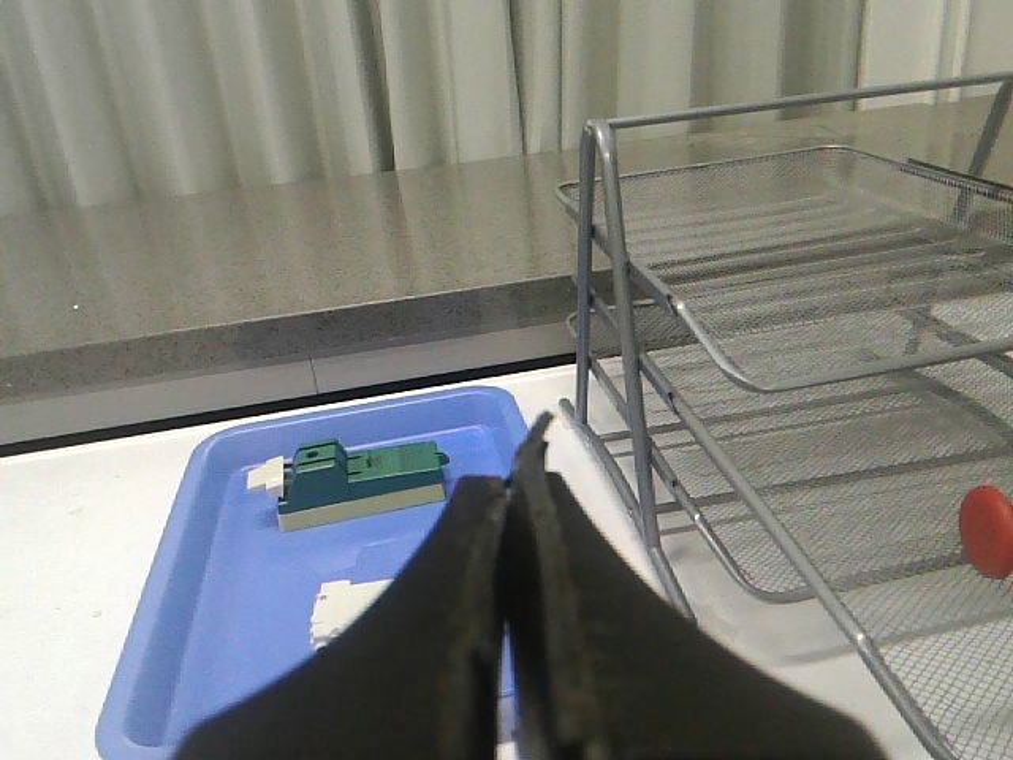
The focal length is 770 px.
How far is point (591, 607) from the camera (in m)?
0.079
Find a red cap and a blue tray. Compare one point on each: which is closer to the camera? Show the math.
Red cap: pixel (988, 529), depth ≈ 33.4 cm
Blue tray: pixel (206, 632), depth ≈ 47.4 cm
Compare the depths: 33.4 < 47.4
Answer: red cap
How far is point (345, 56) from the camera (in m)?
1.166
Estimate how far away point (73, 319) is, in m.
0.735
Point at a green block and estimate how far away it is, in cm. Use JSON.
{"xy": [361, 480], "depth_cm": 55.4}
